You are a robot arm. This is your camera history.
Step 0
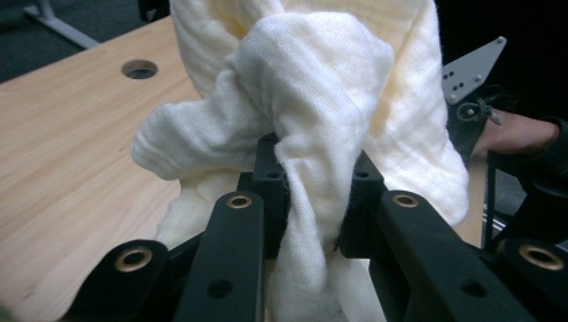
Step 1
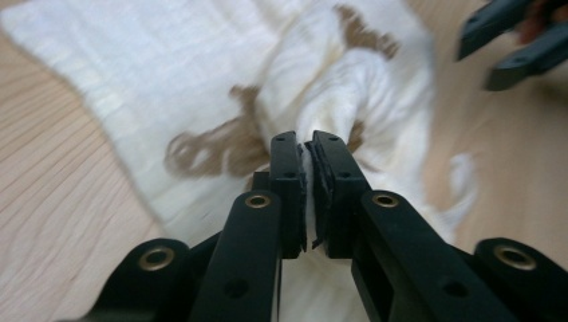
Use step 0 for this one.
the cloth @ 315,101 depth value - 0.083 m
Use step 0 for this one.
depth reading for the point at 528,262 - 0.056 m
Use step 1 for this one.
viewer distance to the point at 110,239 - 0.114 m
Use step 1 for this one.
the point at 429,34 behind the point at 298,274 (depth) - 0.121 m
